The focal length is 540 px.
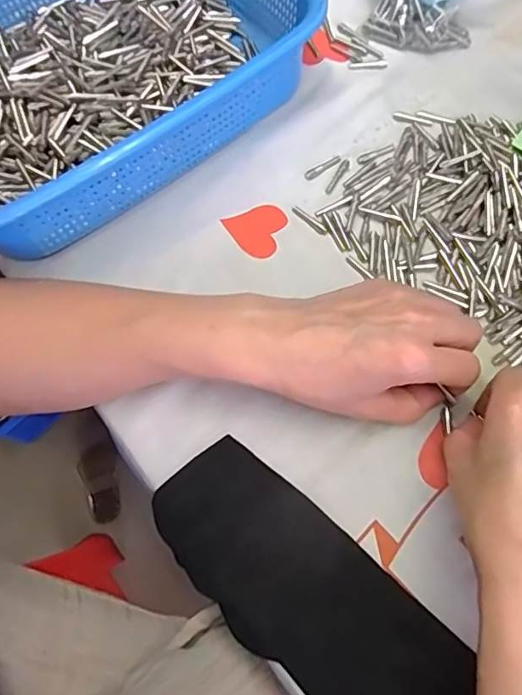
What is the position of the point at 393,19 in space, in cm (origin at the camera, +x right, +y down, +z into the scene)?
(10.3, -25.5, 38.6)

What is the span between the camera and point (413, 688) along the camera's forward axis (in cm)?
25.5

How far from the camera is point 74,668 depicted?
45.2 centimetres

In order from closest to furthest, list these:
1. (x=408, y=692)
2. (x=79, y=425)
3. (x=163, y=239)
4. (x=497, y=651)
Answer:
(x=497, y=651) < (x=408, y=692) < (x=163, y=239) < (x=79, y=425)

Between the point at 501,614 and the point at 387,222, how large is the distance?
23.1 centimetres

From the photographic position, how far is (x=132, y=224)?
0.36m

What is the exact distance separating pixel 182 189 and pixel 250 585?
24.8 cm

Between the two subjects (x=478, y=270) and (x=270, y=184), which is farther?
(x=270, y=184)

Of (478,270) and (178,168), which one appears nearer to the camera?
(478,270)

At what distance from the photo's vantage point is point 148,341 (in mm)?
279

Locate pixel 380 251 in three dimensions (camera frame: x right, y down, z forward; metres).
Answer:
(0.078, -0.063, 0.337)

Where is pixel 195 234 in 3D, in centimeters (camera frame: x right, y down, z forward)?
(-4.2, -7.5, 35.2)

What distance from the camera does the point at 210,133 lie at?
1.152ft

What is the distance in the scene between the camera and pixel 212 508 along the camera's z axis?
0.29 metres

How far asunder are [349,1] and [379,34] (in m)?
0.04

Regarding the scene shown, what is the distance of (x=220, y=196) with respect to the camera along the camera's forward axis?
1.182 ft

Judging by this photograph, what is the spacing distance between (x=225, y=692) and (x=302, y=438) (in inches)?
7.45

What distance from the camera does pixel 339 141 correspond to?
371 millimetres

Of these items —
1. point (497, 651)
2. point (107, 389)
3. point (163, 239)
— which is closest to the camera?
point (497, 651)

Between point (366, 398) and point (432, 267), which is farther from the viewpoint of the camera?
point (432, 267)

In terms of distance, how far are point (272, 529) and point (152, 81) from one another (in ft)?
1.00

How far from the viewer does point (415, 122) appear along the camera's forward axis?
37.0 cm

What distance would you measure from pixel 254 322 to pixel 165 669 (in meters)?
0.28
